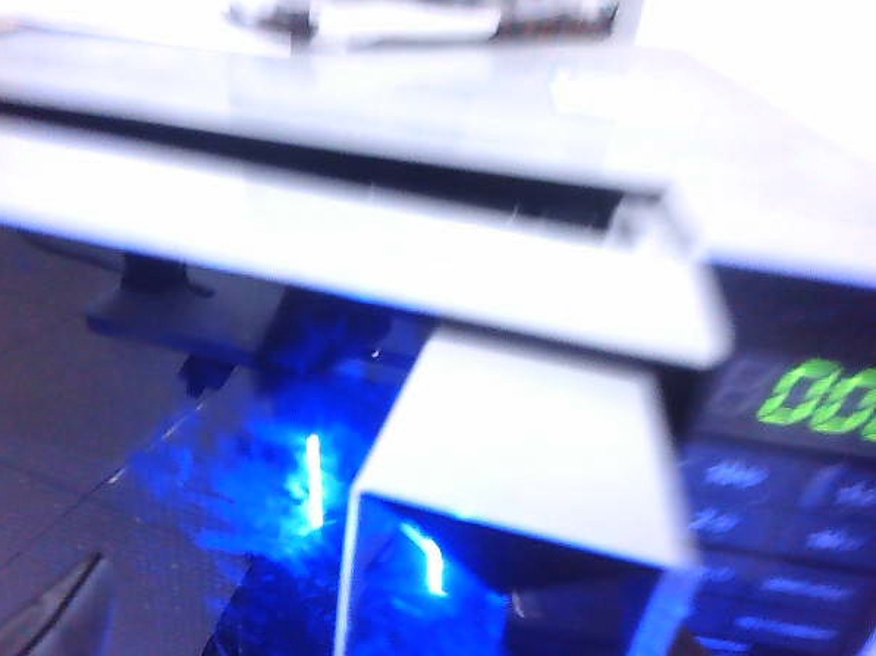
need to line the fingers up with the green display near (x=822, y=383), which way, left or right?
Right.

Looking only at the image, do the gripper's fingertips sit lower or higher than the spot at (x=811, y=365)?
Lower.

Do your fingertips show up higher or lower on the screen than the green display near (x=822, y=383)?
Lower.

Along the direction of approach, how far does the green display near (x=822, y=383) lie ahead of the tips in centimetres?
5.0 cm.

